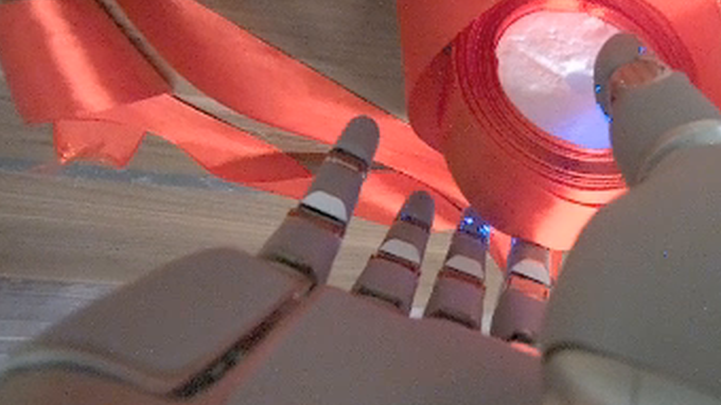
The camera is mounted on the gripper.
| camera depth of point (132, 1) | 215 mm |
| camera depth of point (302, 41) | 224 mm |
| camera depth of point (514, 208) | 139 mm |
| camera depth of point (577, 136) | 135 mm |
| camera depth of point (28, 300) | 618 mm |
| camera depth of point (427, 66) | 156 mm |
